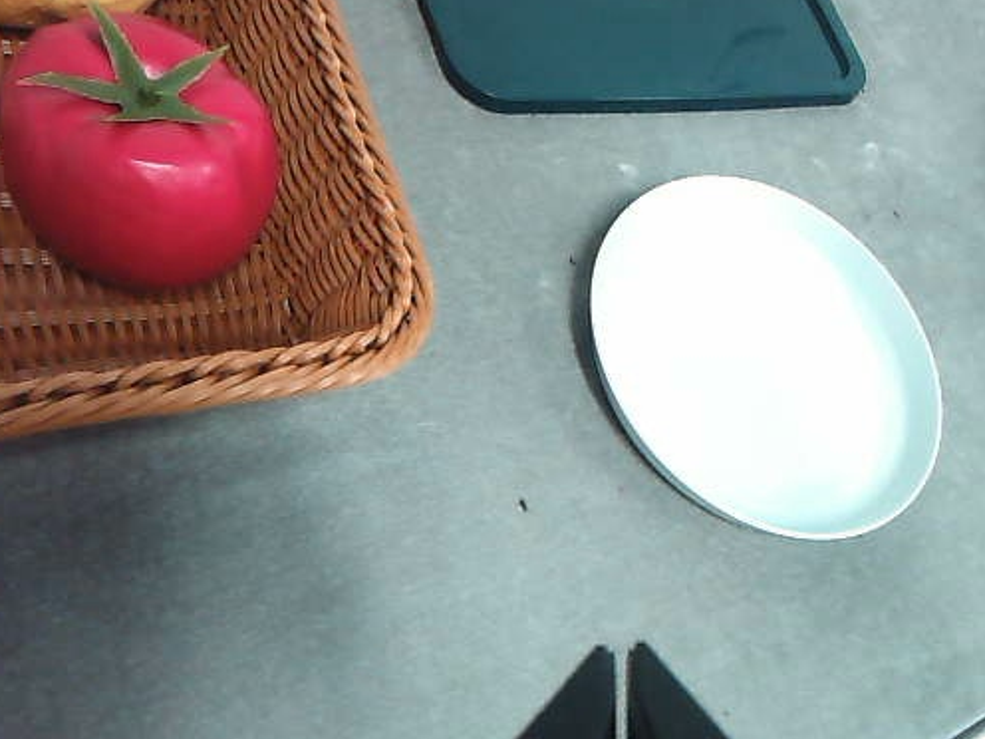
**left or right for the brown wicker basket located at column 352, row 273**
left

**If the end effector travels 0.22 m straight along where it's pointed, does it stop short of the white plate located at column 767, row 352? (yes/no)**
yes

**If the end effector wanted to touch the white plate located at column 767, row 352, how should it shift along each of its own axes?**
right 0.07 m, down 0.04 m, forward 0.32 m

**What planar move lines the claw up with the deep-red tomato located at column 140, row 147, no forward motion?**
left 0.14 m, up 0.06 m

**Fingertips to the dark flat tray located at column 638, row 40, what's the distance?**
0.44 m

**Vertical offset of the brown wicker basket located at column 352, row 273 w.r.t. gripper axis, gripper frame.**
up 0.02 m

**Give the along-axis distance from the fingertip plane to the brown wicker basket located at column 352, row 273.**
0.21 m

